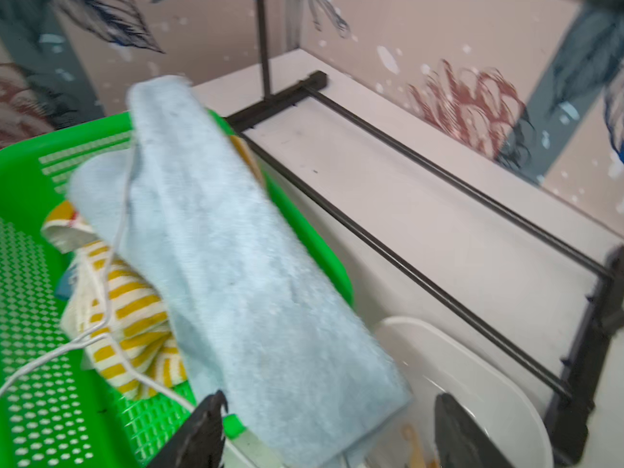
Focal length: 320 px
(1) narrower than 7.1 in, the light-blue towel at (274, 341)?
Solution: Yes.
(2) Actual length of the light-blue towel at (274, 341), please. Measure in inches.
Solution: ~10.5 in.
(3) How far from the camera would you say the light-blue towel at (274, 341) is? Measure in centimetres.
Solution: ~22.1 cm.
